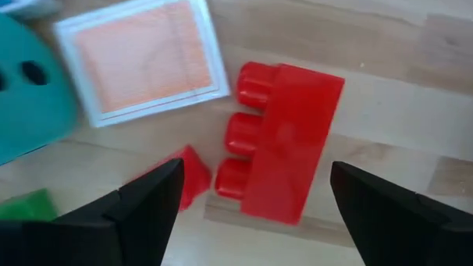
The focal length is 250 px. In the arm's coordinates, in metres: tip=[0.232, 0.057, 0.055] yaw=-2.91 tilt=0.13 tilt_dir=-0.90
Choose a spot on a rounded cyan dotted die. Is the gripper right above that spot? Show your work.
Rounded cyan dotted die: pixel (19, 94)
Going straight down, the gripper lands at: (257, 142)
Gap right in the image ~ -0.125 m
Gap up in the image ~ 0.028 m
Image right, in the arm's axes = (cos(yaw), sin(yaw)) = (cos(-2.91), sin(-2.91)) = (-0.973, -0.230)
Image up, in the arm's axes = (-sin(yaw), cos(yaw)) = (0.230, -0.973)
Move = gap right * image right + gap up * image up = -0.125 * (-0.973, -0.230) + 0.028 * (0.230, -0.973) = (0.128, 0.002) m
Target = tip + move = (0.232, 0.057) + (0.128, 0.002) = (0.360, 0.059) m
Distance to move = sqrt(0.128**2 + 0.002**2) = 0.128 m
Lined up (within 0.02 m)? 0.128 >= 0.02, so no
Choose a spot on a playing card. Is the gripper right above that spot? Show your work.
Playing card: pixel (144, 55)
Going straight down, the gripper lands at: (257, 142)
Gap right in the image ~ -0.068 m
Gap up in the image ~ 0.049 m
Image right, in the arm's axes = (cos(yaw), sin(yaw)) = (cos(-2.91), sin(-2.91)) = (-0.973, -0.230)
Image up, in the arm's axes = (-sin(yaw), cos(yaw)) = (0.230, -0.973)
Move = gap right * image right + gap up * image up = -0.068 * (-0.973, -0.230) + 0.049 * (0.230, -0.973) = (0.077, -0.032) m
Target = tip + move = (0.232, 0.057) + (0.077, -0.032) = (0.309, 0.025) m
Distance to move = sqrt(0.077**2 + (-0.032)**2) = 0.083 m
Lined up (within 0.02 m)? 0.083 >= 0.02, so no
